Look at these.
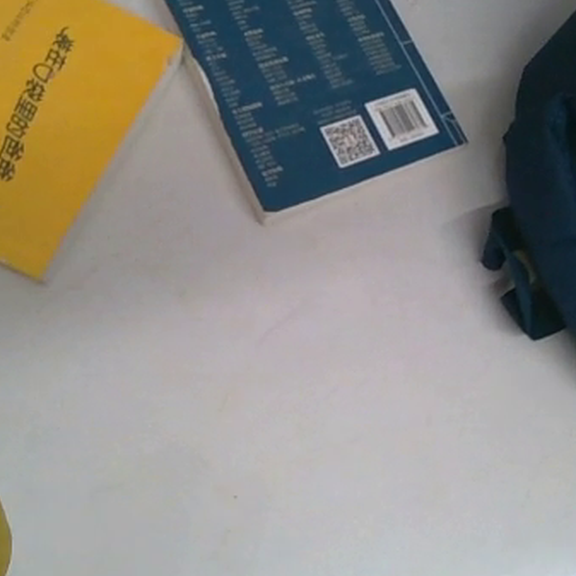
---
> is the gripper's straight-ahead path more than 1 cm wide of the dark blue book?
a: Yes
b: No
a
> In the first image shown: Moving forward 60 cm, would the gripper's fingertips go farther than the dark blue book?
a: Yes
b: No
a
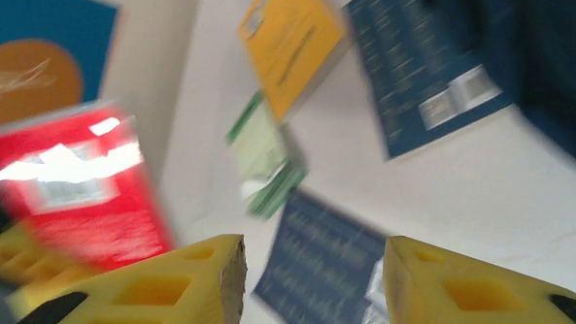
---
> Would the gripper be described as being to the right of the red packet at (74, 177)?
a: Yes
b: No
a
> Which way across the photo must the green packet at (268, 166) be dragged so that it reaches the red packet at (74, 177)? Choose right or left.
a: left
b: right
a
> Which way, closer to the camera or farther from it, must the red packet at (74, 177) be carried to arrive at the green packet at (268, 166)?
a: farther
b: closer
a
